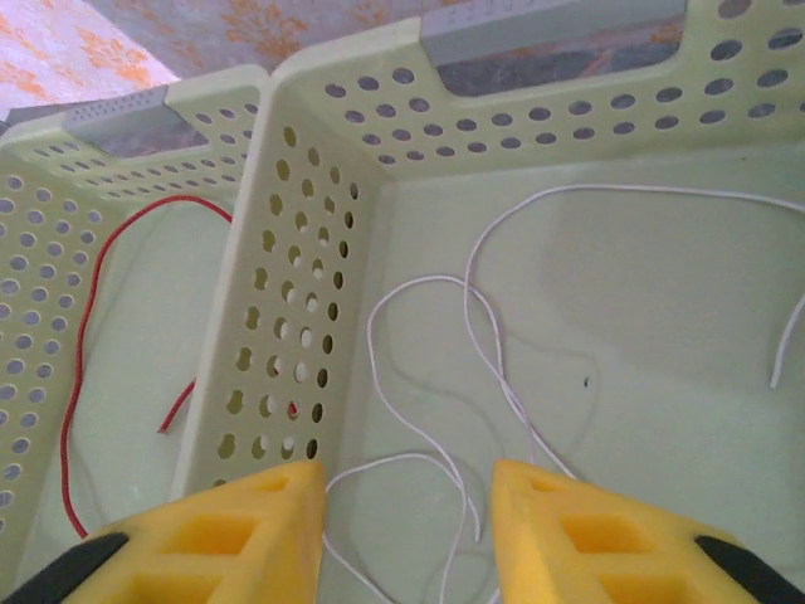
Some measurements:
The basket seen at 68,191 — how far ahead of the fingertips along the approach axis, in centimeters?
about 24 centimeters

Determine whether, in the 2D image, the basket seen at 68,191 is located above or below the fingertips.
above

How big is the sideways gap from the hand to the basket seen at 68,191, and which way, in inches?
left by 8 inches

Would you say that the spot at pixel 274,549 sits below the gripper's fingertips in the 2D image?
yes

